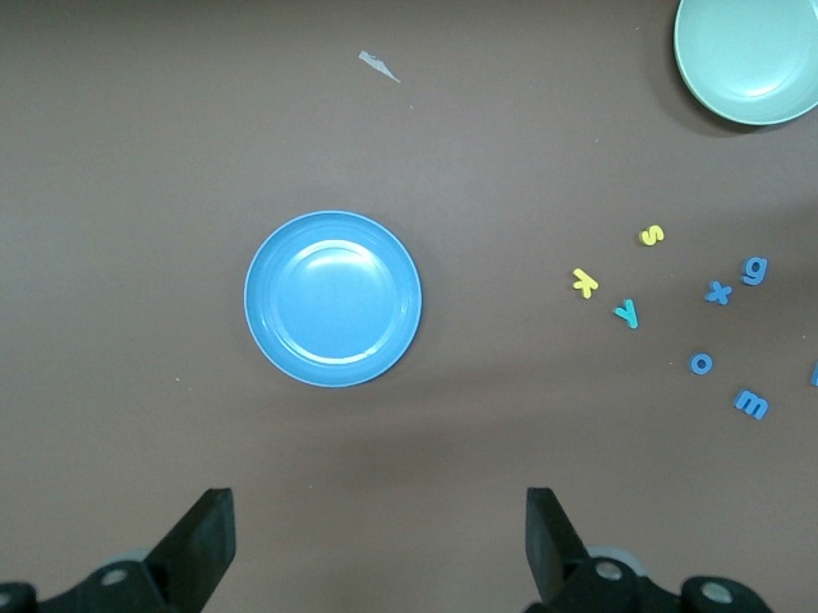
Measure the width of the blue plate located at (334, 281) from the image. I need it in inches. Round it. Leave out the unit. 8
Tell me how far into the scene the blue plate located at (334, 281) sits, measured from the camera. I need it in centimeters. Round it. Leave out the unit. 57
